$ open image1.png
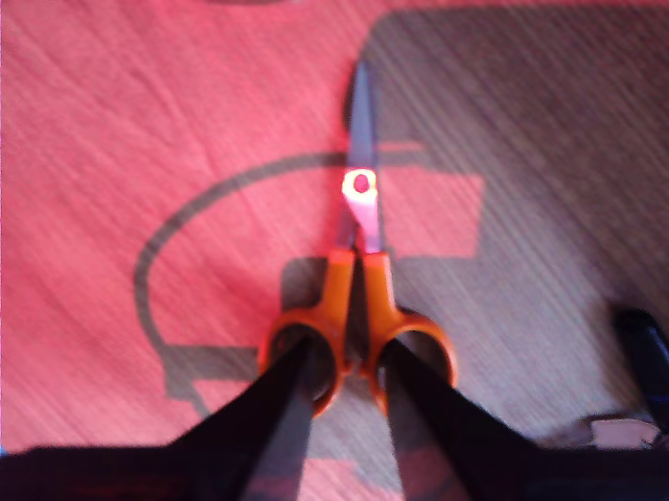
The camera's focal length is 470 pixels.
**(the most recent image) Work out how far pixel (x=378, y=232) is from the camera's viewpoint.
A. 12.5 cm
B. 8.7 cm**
A.

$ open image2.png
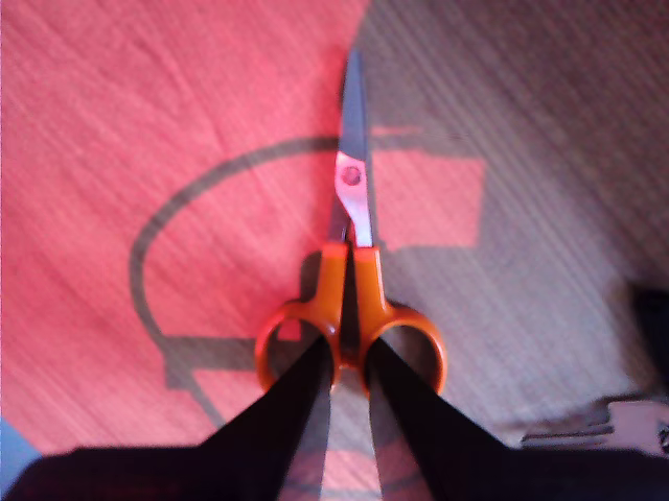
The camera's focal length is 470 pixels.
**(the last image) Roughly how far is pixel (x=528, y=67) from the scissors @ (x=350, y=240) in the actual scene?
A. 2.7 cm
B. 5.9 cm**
B.

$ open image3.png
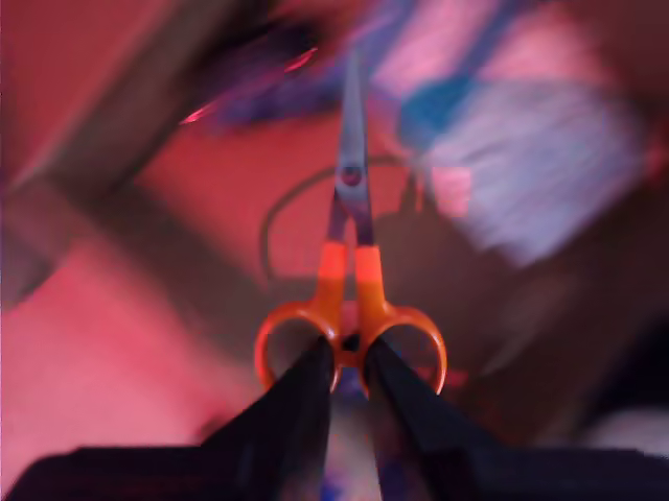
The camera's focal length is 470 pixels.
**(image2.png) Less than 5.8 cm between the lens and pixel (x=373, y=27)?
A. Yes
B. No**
B.

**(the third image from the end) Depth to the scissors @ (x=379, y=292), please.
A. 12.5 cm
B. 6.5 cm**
A.

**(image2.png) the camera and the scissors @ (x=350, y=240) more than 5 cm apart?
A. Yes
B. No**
A.

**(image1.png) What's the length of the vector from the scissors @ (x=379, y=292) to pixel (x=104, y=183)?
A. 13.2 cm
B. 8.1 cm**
B.

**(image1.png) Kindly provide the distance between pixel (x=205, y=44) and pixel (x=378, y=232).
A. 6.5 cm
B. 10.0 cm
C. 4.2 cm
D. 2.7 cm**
A.

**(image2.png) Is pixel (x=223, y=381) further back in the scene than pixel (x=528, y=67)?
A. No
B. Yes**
B.

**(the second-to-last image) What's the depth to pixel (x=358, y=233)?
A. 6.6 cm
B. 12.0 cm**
B.

